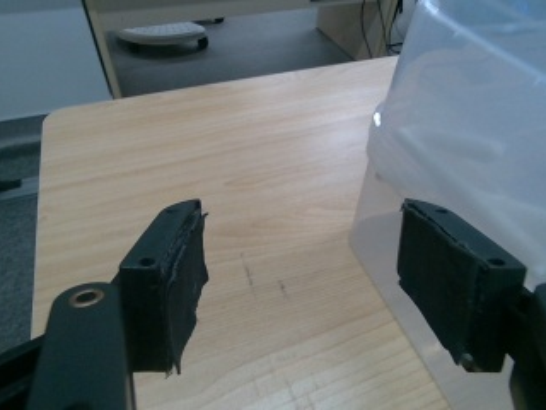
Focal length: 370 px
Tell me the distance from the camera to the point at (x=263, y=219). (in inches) 12.5
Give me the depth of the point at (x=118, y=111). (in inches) 16.4
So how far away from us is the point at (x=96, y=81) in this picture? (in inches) 50.7
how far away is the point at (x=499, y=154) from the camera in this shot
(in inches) 6.5
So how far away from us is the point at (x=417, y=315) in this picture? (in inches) 9.8
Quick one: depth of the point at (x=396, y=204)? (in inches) 9.2
